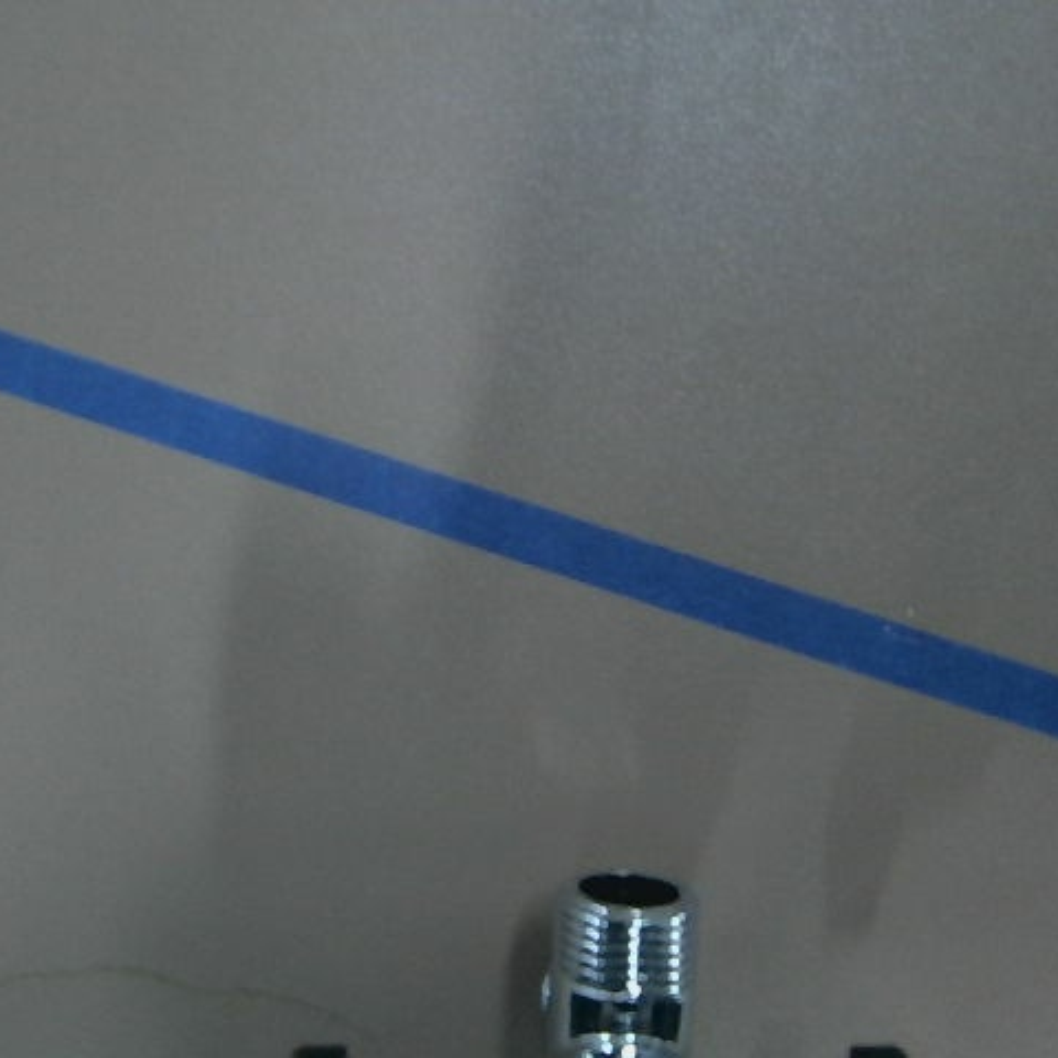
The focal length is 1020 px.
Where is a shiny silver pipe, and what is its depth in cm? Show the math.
Position in the image: (633, 959)
Opposite edges: (550, 964), (691, 968)
Size in the image = √((691 − 550)² + (968 − 964)²) = 141 px
Actual size ≈ 1.9 cm
Distance from the camera = focal length × actual size ÷ size in the image = 1020 × 1.9 ÷ 141 = 13.7 cm
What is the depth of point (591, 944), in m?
0.138
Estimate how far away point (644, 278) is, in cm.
16.7
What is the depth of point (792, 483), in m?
0.167
